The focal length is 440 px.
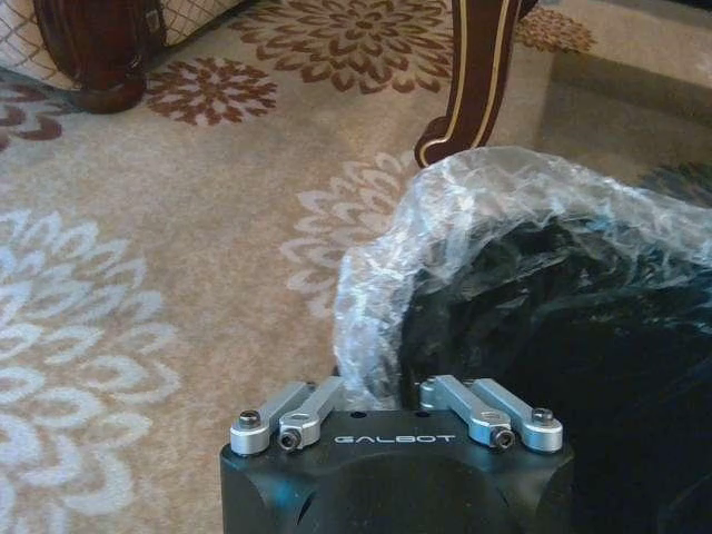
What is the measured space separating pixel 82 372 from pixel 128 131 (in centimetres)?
40.1

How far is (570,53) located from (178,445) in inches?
45.33

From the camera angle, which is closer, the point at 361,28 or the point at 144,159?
the point at 144,159

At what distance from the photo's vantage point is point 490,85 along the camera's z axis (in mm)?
561

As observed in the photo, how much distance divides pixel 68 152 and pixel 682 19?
5.403 ft

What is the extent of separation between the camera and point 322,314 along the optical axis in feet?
1.62

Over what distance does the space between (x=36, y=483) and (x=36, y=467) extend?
13 mm

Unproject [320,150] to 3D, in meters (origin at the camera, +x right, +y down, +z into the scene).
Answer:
(-0.060, -0.191, 0.686)

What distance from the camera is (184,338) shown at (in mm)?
456

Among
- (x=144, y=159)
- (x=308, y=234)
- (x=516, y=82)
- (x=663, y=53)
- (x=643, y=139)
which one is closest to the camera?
(x=308, y=234)

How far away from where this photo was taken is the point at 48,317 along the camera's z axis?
45.2 cm

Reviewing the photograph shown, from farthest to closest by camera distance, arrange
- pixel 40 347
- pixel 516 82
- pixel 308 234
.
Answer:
pixel 516 82 → pixel 308 234 → pixel 40 347

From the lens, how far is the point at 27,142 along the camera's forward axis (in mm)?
616

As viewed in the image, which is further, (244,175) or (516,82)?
(516,82)

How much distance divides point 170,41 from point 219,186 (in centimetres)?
32.8

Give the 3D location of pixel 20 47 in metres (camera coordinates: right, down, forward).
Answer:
(-0.428, -0.285, 0.550)

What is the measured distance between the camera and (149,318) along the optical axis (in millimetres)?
466

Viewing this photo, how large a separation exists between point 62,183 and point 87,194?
4.2cm

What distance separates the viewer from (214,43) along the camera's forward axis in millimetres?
860

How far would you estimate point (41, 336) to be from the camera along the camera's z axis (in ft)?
1.44

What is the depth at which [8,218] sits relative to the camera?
1.731 feet

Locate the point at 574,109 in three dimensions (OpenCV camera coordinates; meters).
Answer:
(0.429, -0.326, 0.871)

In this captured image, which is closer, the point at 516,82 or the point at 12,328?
the point at 12,328
